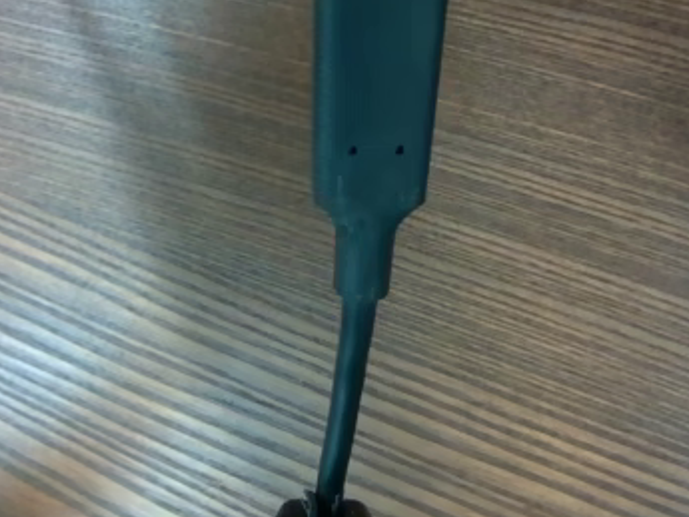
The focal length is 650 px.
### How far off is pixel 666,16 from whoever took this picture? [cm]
17.5cm.

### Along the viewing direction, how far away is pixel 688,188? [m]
0.180m.

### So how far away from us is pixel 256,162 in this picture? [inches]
8.4in.

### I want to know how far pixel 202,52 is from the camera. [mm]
212mm.

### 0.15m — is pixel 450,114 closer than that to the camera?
No.

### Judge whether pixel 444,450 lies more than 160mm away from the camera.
Yes.

